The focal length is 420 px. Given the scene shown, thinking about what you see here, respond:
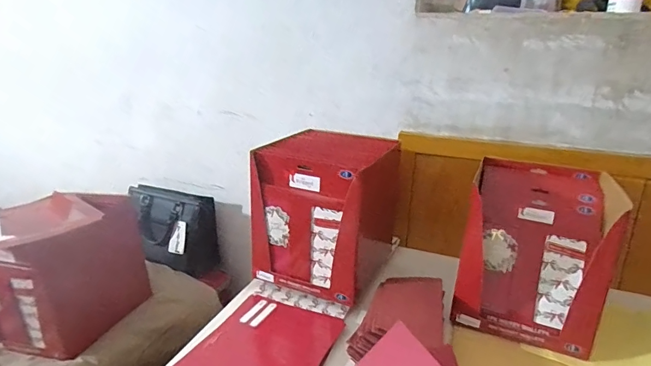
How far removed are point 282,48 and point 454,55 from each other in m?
0.412

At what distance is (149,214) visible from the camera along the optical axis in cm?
109.8

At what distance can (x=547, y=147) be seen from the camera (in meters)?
0.836

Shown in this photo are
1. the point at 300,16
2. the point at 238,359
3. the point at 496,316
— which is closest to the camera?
the point at 238,359

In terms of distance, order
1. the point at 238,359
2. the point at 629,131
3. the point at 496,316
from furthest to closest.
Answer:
the point at 629,131 → the point at 496,316 → the point at 238,359

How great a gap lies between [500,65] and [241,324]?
68.1cm

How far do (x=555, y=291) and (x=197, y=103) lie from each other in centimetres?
95.6

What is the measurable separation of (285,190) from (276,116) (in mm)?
421

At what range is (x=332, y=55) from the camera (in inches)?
38.47

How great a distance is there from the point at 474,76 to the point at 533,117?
0.142m

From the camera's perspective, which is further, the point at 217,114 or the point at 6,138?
the point at 6,138

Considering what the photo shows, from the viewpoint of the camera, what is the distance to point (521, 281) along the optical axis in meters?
0.683

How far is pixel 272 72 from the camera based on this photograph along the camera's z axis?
103.8 centimetres

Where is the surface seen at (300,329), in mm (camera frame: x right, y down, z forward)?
(-42, 240, 681)

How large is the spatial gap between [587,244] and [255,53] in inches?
32.30

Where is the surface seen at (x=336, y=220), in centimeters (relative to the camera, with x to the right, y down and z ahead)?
(1.7, 6.0, 66.0)

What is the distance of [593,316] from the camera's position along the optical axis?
59.4cm

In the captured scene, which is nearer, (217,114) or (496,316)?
(496,316)

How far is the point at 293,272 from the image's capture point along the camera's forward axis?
0.801 meters

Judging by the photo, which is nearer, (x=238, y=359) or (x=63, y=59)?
(x=238, y=359)

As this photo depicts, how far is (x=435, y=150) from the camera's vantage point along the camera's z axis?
2.959 feet

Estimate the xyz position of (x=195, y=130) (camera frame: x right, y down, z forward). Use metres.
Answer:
(-0.369, -0.148, 1.177)

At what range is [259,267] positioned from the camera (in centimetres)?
74.9
